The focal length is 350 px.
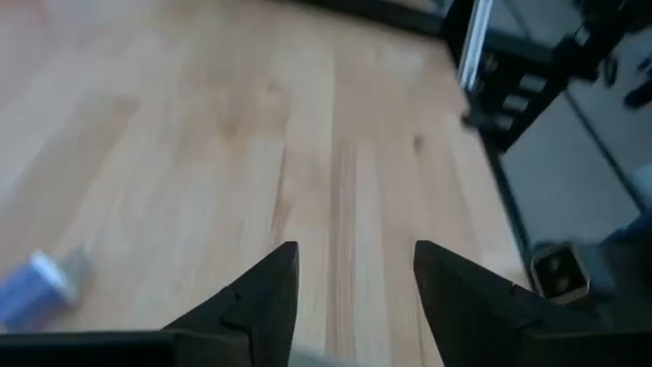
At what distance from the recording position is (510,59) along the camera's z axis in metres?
0.609

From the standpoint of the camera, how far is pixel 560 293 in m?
0.279

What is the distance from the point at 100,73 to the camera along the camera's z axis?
0.346 m

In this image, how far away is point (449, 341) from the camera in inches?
3.23

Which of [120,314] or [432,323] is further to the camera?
[120,314]

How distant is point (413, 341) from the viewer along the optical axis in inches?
9.92

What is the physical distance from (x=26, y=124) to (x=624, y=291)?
0.765 m

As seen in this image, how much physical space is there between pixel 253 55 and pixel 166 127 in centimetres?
16.1

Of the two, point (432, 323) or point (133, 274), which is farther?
point (133, 274)

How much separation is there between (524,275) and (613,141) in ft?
9.243

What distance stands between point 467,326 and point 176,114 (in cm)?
32.9

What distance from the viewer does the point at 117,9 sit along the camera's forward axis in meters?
0.422

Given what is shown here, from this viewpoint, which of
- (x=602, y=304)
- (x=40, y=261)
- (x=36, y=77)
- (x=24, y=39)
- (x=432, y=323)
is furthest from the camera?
(x=24, y=39)

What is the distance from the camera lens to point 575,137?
2304mm

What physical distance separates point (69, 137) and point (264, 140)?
162mm

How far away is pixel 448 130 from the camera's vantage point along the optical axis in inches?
17.02

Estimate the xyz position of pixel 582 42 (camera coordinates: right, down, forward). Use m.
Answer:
(0.437, -0.240, 0.603)

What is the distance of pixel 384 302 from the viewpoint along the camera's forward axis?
0.265m

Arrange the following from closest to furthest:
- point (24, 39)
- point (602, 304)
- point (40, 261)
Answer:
point (40, 261) → point (602, 304) → point (24, 39)

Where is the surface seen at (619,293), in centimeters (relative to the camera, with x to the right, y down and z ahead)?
(44.0, 16.5, 52.0)

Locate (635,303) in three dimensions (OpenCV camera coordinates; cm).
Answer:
(45.1, 17.5, 50.7)

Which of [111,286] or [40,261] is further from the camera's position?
[111,286]
